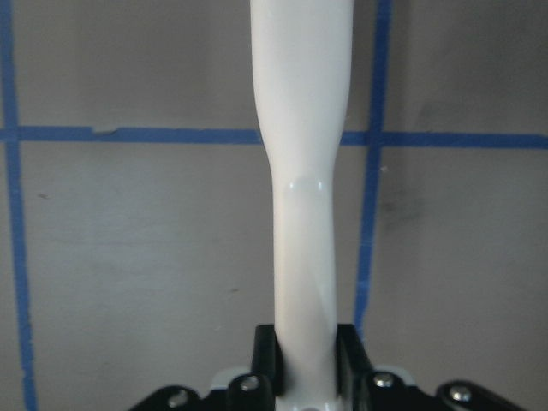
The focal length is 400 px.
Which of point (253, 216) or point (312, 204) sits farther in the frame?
point (253, 216)

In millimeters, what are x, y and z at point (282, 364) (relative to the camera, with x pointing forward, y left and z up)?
(149, -1, -61)

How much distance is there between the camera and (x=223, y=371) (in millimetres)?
267

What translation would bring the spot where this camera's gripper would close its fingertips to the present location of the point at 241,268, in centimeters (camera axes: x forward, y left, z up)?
(12.6, 3.8, 1.3)

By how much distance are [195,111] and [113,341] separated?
0.589 feet

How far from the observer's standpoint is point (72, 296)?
287 mm

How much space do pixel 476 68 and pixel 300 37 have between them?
16.4 centimetres

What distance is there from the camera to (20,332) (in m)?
0.291

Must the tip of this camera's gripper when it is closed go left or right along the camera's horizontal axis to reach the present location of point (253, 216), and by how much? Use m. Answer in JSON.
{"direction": "left", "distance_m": 0.029}

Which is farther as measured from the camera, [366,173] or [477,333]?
[477,333]

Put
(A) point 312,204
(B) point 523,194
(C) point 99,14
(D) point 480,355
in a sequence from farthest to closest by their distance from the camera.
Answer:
(D) point 480,355, (B) point 523,194, (C) point 99,14, (A) point 312,204

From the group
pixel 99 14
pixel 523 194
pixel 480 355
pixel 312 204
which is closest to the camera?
pixel 312 204

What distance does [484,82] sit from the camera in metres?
0.265

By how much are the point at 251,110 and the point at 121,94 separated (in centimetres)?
8.7

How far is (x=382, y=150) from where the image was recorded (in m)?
0.272

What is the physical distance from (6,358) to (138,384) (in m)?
0.100

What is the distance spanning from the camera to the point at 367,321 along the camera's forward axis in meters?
0.294

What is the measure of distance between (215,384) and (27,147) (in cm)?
21.6

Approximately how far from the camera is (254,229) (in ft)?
0.921

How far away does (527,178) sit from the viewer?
27.7 cm

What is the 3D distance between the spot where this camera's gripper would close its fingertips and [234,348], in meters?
0.152

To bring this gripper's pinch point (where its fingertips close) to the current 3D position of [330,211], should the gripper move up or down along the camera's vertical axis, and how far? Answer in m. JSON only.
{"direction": "up", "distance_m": 0.056}

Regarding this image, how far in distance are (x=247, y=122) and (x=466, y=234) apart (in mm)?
174

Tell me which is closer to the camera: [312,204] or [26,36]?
[312,204]

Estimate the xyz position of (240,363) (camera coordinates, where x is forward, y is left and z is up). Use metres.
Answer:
(0.299, 0.029, -0.121)

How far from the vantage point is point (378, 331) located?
296 mm

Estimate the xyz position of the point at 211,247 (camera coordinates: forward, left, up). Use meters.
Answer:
(0.282, 0.048, -0.032)
